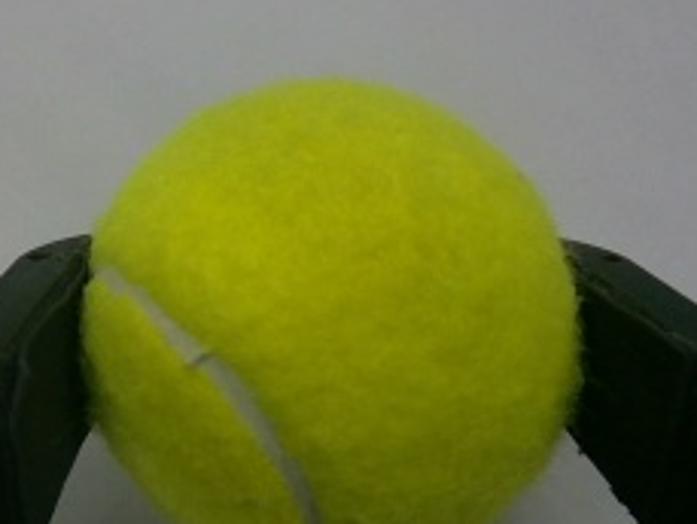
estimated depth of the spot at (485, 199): 3.0 in
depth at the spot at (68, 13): 5.9 in
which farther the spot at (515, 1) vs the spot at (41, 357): the spot at (515, 1)
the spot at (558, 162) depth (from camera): 6.0 in
